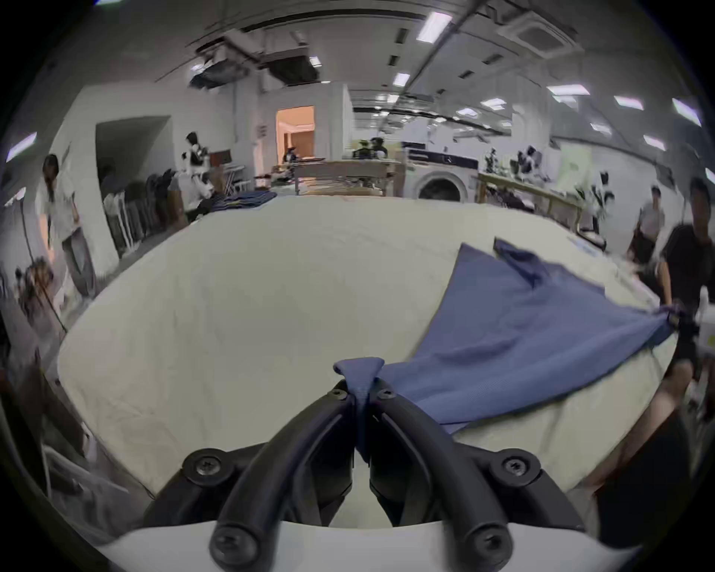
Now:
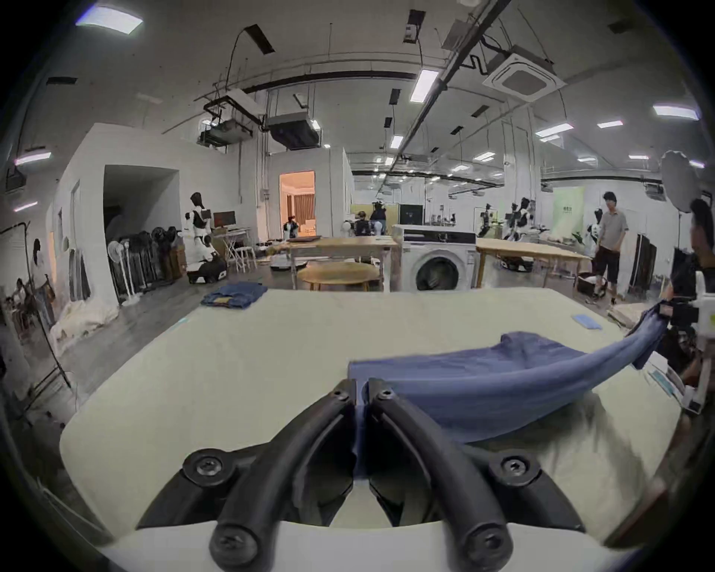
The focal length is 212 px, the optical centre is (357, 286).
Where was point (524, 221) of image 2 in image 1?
[529, 168]
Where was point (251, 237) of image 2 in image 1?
[248, 174]
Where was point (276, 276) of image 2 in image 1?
hidden
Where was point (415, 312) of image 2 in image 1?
[420, 209]
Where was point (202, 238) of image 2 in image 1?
[200, 176]
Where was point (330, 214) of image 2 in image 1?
[329, 150]
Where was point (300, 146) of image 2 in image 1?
[299, 82]
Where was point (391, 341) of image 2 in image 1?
[400, 219]
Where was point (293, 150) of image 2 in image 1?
[291, 86]
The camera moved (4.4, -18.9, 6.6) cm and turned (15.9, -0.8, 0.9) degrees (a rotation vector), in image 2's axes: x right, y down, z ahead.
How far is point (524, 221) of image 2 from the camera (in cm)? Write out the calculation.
Match in image 1: (529, 168)
Lens distortion: too large to triangulate
Depth by eye ≈ 330.4 cm
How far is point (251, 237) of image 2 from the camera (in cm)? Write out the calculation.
Match in image 1: (248, 174)
Lens distortion: too large to triangulate
Depth by eye ≈ 549.3 cm
